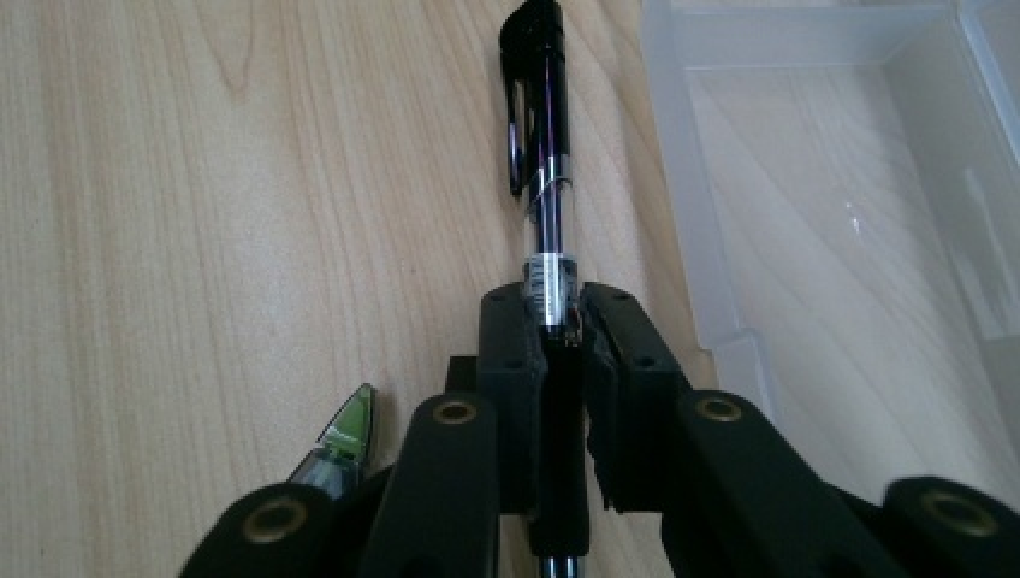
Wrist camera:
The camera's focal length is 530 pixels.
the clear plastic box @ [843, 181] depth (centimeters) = 13.2
